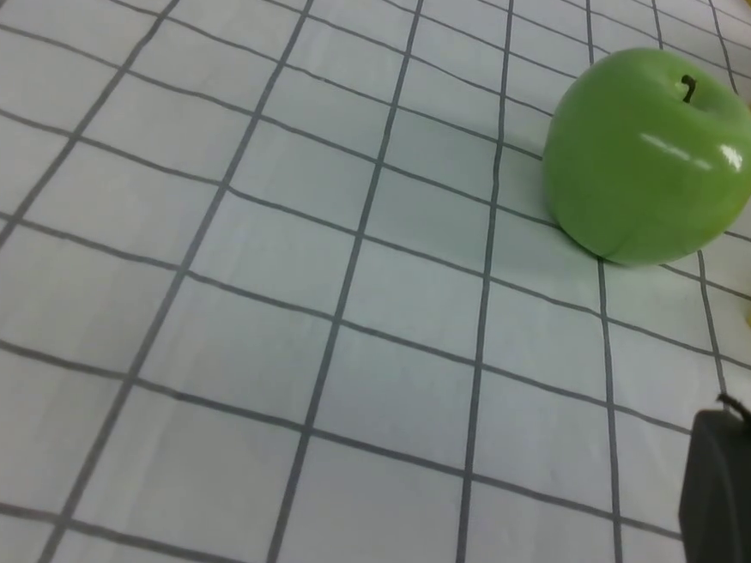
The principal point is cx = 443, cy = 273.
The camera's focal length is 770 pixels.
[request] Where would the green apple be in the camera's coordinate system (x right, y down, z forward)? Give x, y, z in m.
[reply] [0.072, -0.042, 0.270]
